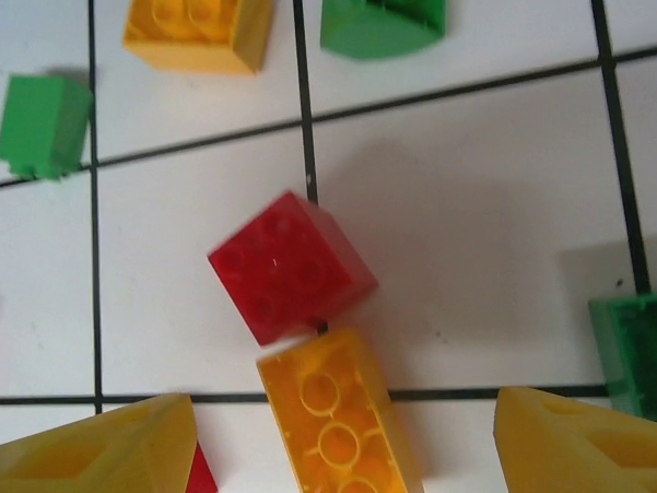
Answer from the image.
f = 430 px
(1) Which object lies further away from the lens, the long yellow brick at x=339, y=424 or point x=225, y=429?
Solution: point x=225, y=429
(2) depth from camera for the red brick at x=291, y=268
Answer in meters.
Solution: 0.118
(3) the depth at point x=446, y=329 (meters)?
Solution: 0.139
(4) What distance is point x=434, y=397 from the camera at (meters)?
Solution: 0.138
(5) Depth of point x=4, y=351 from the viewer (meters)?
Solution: 0.195
